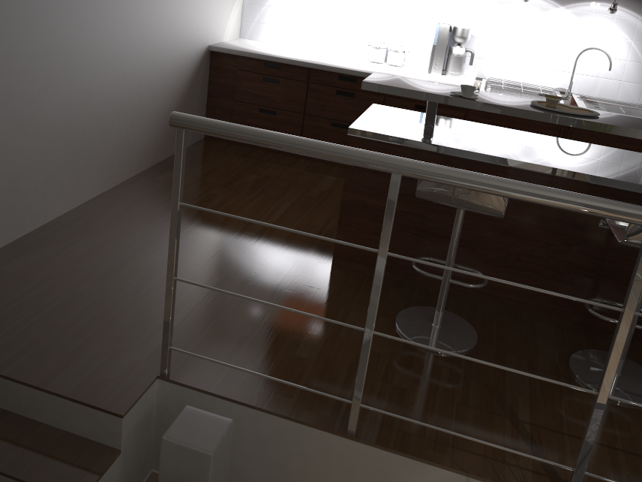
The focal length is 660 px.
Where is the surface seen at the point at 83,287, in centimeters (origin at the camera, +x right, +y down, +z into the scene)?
(-112, 21, 311)

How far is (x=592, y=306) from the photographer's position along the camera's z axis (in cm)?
338

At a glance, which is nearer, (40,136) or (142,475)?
(142,475)

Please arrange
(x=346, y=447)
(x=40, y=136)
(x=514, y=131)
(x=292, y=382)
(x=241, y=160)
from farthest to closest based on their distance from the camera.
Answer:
1. (x=241, y=160)
2. (x=514, y=131)
3. (x=40, y=136)
4. (x=292, y=382)
5. (x=346, y=447)

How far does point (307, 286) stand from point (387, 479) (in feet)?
3.79

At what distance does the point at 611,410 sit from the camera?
2.84 m

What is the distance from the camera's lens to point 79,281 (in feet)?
10.4

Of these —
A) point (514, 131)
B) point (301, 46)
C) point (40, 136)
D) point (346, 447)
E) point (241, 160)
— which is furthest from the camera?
point (301, 46)

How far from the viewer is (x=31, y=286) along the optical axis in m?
3.06

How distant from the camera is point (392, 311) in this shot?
3318 millimetres

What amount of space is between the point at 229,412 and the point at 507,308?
1.62 meters

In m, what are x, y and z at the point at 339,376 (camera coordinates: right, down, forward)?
(0.07, 0.55, 2.78)

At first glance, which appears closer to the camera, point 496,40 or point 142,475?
point 142,475

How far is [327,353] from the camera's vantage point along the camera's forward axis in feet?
9.55

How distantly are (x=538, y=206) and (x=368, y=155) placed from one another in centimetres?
151

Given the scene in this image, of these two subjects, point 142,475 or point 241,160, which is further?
point 241,160

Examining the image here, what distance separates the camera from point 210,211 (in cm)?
232

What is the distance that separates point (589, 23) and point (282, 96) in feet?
8.01

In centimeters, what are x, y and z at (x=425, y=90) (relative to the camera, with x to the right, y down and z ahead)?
(50, -71, 306)

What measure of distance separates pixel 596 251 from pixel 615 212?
1.44m

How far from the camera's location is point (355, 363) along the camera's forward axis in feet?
9.46

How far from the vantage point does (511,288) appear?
3.46 meters

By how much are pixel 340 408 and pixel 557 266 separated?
4.69 ft
